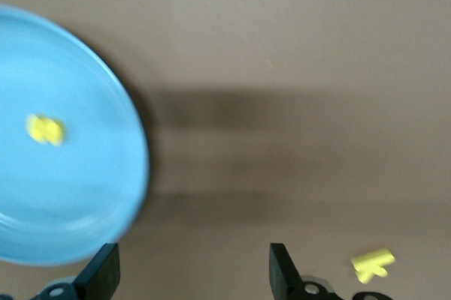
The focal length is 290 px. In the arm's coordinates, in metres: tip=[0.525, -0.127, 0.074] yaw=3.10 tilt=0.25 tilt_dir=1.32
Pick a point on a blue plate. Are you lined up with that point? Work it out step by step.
Blue plate: pixel (50, 199)
Spot straight below the gripper: (205, 185)
Offset right in the picture ≈ -0.130 m
Offset up in the picture ≈ -0.009 m
Picture right, in the arm's axes = (cos(yaw), sin(yaw)) = (cos(3.10), sin(3.10)) = (-0.999, 0.042)
Picture up, in the arm's axes = (-sin(yaw), cos(yaw)) = (-0.042, -0.999)
Move = offset right · picture right + offset up · picture up = -0.130 · (-0.999, 0.042) + (-0.009) · (-0.042, -0.999) = (0.130, 0.004) m
New position = tip + move = (0.525, -0.127) + (0.130, 0.004) = (0.655, -0.123) m
Length of the move = √(0.130² + 0.004²) = 0.130 m
Lined up (within 0.02 m)? 0.130 ≥ 0.02, so no
